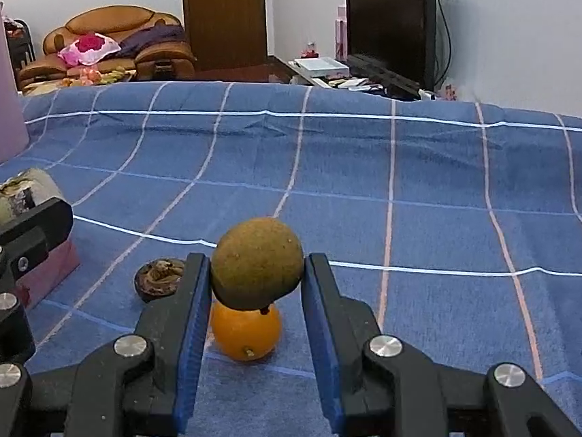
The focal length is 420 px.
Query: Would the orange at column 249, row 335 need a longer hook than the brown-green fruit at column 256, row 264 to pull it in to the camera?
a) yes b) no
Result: a
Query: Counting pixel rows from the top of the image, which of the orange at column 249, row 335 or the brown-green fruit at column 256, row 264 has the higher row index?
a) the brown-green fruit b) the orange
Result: b
